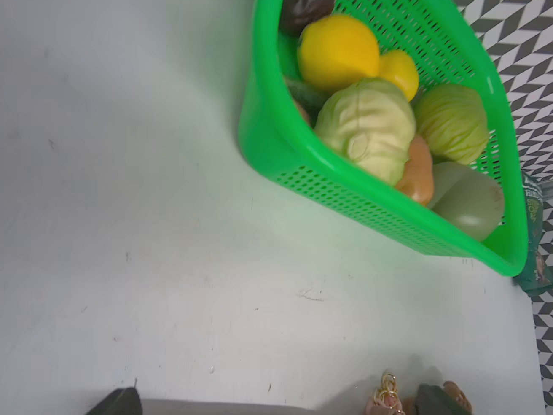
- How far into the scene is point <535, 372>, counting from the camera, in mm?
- 606 mm
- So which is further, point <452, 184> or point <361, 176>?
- point <452, 184>
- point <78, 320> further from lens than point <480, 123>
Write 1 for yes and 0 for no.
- 0
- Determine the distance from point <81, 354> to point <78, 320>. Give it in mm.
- 19 mm
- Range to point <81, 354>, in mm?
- 153 mm
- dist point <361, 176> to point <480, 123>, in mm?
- 231 mm
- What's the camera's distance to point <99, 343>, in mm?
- 160 mm
